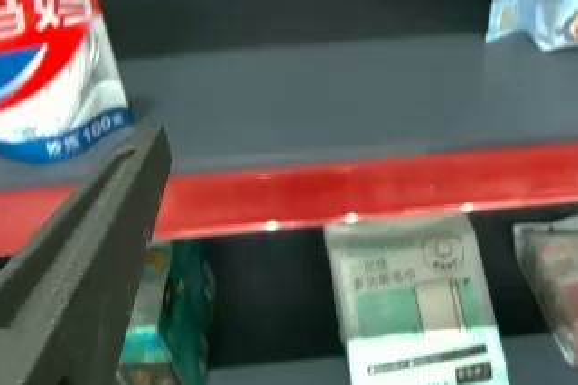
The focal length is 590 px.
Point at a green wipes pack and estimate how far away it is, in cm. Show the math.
Pixel: (416, 313)
Edges: (342, 328), (487, 300)
Apparent size = sqrt((487 - 342)^2 + (328 - 300)^2) = 148 px
Physical size ≈ 17.1 cm
Depth = focal length * physical size / apparent size = 590 * 17.1 / 148 = 68.2 cm
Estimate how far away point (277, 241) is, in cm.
83.2
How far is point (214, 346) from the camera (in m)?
0.731
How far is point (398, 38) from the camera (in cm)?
48.0
